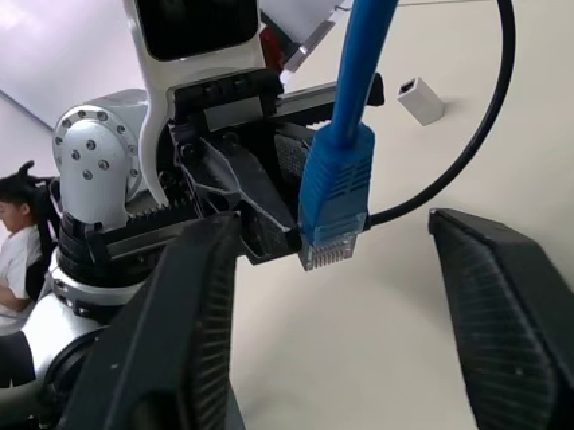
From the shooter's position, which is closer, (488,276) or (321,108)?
(488,276)

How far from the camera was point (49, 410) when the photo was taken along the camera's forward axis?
0.32 meters

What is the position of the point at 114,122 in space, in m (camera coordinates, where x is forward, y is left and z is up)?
(0.280, 0.092, 0.049)

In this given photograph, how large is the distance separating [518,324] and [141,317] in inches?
1.85

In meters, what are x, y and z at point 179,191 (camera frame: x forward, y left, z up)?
(0.206, 0.042, 0.009)

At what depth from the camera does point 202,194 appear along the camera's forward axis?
0.554 ft

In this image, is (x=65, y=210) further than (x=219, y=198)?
Yes

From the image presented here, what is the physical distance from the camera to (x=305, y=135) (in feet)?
0.59

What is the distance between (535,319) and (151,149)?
0.16 metres

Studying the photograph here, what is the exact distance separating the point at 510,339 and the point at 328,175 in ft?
0.13

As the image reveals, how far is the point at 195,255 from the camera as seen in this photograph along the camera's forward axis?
0.08 metres

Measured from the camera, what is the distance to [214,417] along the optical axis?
7.0 cm

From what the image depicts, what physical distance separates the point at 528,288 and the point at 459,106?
0.36m

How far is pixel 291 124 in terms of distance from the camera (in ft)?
0.62

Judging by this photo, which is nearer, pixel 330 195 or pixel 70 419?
pixel 70 419

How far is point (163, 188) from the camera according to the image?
21.0 centimetres

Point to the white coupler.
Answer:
(421, 101)

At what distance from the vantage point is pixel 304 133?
18.0 centimetres
